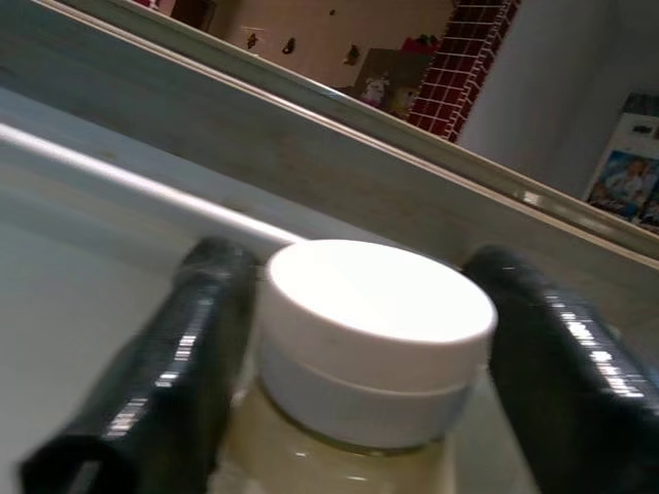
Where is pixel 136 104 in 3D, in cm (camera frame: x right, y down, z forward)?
(-5.3, -3.8, 11.4)

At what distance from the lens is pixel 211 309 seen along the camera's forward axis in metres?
0.068

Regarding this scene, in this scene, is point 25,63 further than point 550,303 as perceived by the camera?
Yes

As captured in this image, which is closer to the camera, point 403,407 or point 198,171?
point 403,407

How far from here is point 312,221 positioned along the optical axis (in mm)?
126

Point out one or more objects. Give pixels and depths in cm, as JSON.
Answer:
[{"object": "white cap", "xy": [376, 320], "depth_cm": 6.0}]

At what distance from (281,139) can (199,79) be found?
27 millimetres

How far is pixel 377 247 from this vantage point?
0.300ft

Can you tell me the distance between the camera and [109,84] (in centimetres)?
11.2

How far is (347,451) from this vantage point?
0.063m

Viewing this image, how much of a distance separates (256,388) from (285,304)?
0.018 m

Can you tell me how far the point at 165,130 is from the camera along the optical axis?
11.5 cm

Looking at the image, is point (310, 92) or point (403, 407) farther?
point (310, 92)

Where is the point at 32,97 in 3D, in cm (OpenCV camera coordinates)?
(-7.9, -3.9, 11.1)

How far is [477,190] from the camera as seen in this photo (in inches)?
4.80

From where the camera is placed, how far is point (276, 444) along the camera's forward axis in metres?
0.065

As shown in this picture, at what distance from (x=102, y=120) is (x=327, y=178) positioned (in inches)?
2.51

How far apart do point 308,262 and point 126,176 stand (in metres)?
0.059
